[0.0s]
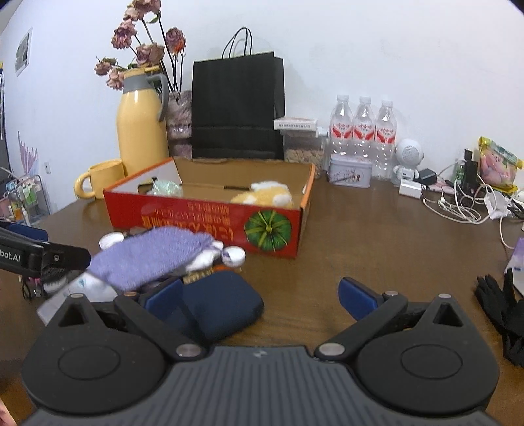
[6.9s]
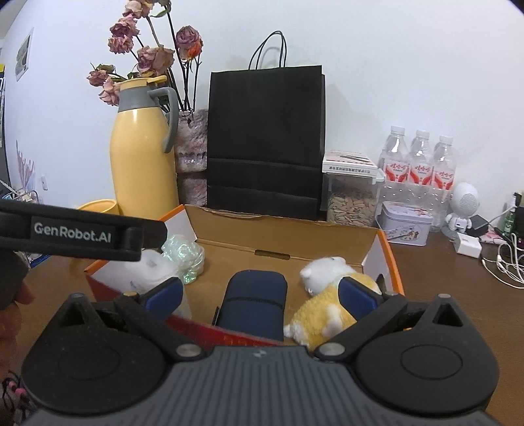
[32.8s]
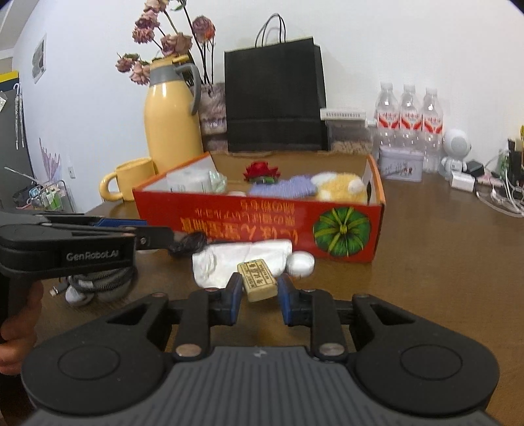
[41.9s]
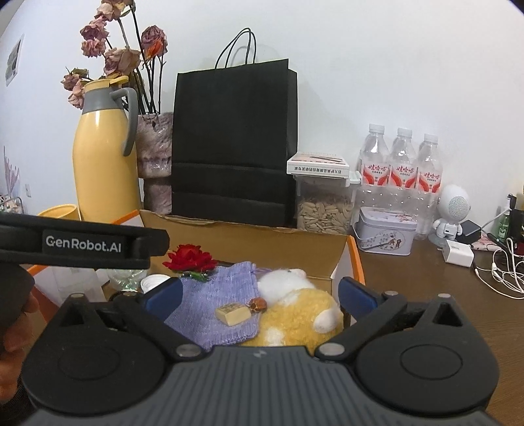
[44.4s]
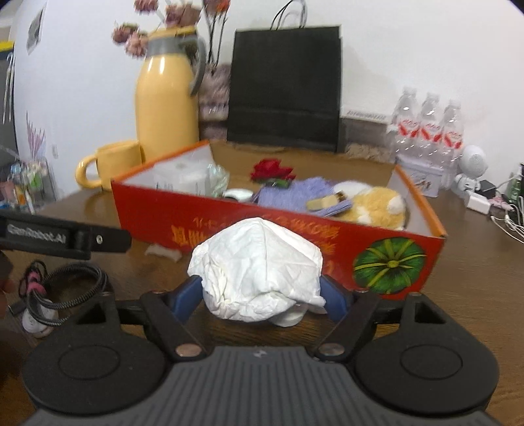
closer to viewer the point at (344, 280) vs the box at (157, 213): the point at (344, 280)
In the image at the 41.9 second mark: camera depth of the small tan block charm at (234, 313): 19 cm
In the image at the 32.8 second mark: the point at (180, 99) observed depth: 50 cm
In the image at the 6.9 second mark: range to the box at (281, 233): 38 cm
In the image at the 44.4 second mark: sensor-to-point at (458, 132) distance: 41 cm
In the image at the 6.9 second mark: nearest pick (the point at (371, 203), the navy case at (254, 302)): the navy case at (254, 302)
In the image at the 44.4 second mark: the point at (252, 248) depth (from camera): 14 cm
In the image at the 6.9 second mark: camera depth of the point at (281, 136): 46 cm
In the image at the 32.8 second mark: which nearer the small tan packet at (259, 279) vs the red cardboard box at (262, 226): the small tan packet
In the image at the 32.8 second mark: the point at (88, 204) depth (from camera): 132 cm
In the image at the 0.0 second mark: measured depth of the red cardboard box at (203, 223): 32 cm
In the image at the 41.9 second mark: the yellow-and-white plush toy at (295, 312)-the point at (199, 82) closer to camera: the yellow-and-white plush toy at (295, 312)
